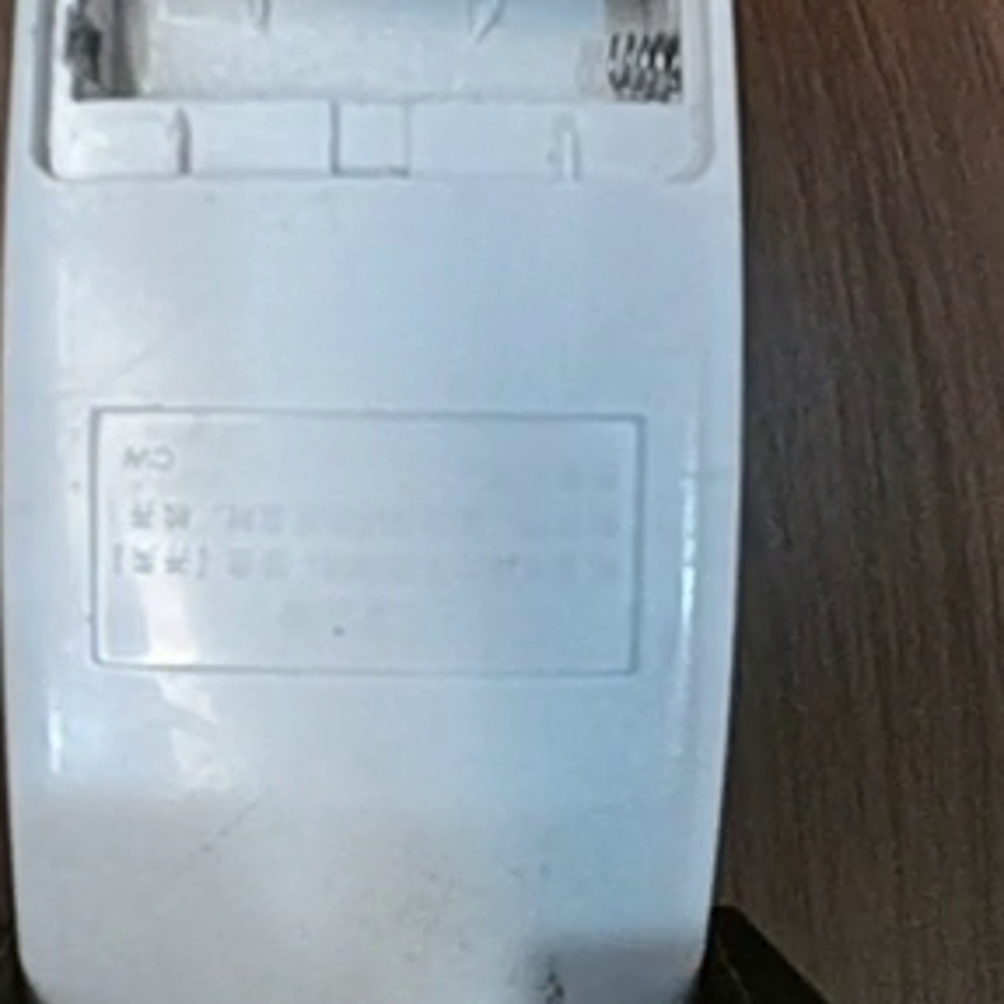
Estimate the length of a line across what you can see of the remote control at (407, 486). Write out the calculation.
Physical span ≈ 5.3 cm
Edge pixels: (5, 486), (736, 486)
Apparent span = 736 − 5 = 731 px
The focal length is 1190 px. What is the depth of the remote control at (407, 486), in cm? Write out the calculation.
Distance = focal length × physical span ÷ apparent span = 1190 × 5.3 ÷ 731 = 8.6 cm
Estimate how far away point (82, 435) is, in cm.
8.1
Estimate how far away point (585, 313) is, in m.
0.08
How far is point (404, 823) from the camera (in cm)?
8.1
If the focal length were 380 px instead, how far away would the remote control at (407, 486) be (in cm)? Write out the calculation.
Distance = focal length × physical span ÷ apparent span = 380 × 5.3 ÷ 731 = 2.8 cm
